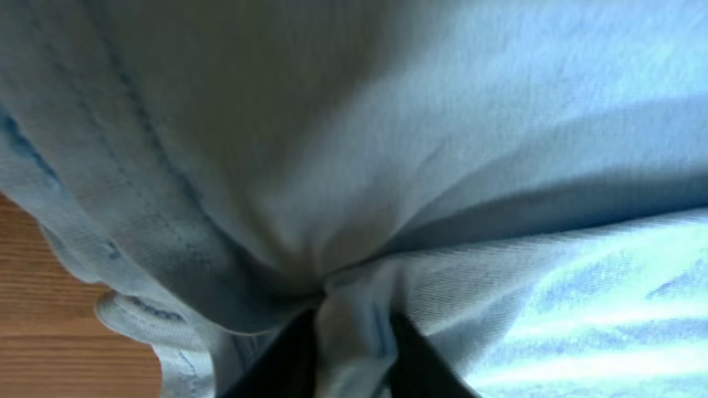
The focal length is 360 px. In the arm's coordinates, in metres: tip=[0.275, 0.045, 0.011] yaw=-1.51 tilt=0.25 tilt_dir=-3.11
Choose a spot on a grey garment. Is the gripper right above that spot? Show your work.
Grey garment: at (377, 153)
Spot straight below the gripper: (351, 326)
Error right in the image ~ 0.005 m
Error up in the image ~ 0.041 m
Image right, in the arm's axes = (cos(yaw), sin(yaw)) = (cos(-1.51), sin(-1.51)) = (0.061, -0.998)
Image up, in the arm's axes = (-sin(yaw), cos(yaw)) = (0.998, 0.061)
Move = error right * image right + error up * image up = 0.005 * (0.061, -0.998) + 0.041 * (0.998, 0.061) = (0.041, -0.002) m
Target = tip + move = (0.275, 0.045) + (0.041, -0.002) = (0.316, 0.043) m
Length of the move = sqrt(0.041**2 + (-0.002)**2) = 0.041 m
Lined up (within 0.02 m)? 0.041 >= 0.02, so no
